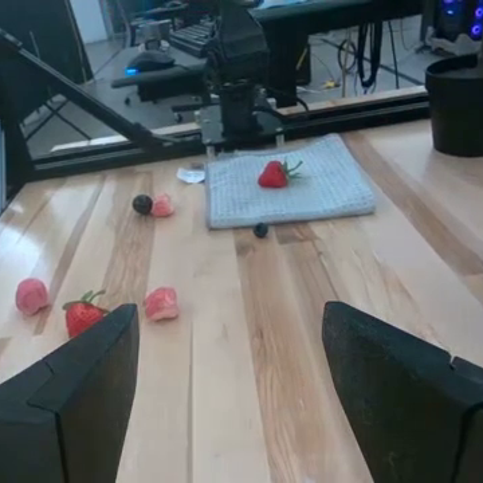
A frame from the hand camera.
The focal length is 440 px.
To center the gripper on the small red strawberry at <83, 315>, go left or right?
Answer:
The small red strawberry at <83, 315>? left.
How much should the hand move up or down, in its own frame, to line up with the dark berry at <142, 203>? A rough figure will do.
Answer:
The up/down offset of the dark berry at <142, 203> from the tool axis, in the gripper's own frame, is 0.09 m down.
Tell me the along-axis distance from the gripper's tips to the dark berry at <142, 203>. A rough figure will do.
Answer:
0.42 m in the pointing direction.
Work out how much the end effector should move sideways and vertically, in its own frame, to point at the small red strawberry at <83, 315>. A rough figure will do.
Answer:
It's 0.10 m left and 0.12 m down in the gripper's frame.
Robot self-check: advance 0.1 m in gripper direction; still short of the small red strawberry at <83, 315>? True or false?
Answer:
true
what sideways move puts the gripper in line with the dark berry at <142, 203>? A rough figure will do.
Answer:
That's 0.07 m left.
